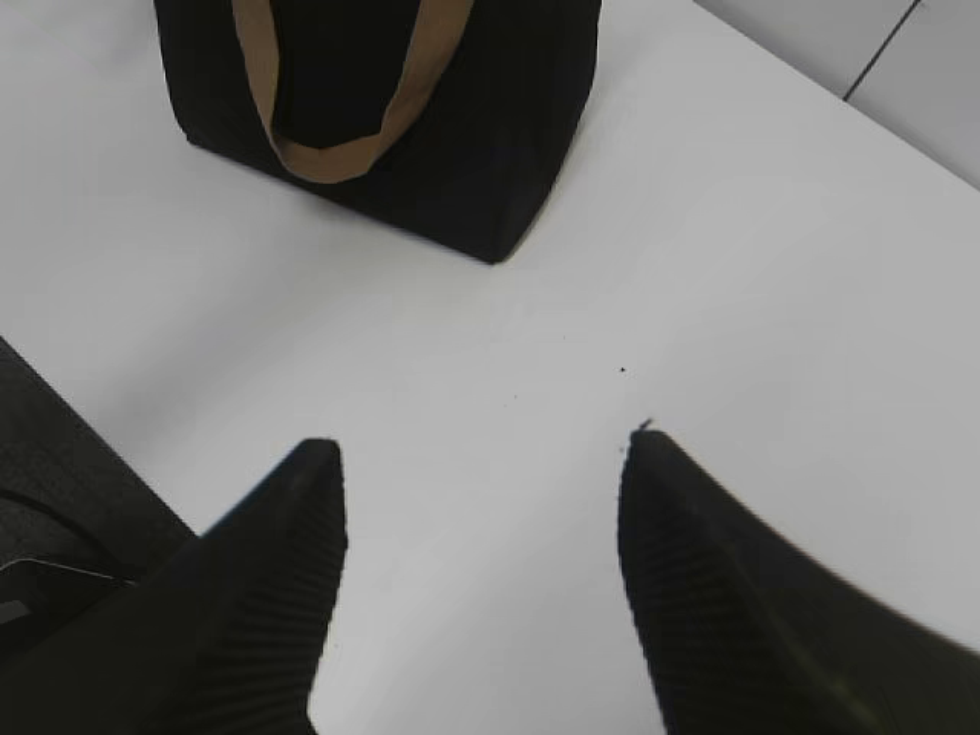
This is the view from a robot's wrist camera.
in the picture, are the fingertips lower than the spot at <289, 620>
no
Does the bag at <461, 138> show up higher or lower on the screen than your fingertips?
higher
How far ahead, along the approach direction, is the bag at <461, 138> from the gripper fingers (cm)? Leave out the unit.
35.8
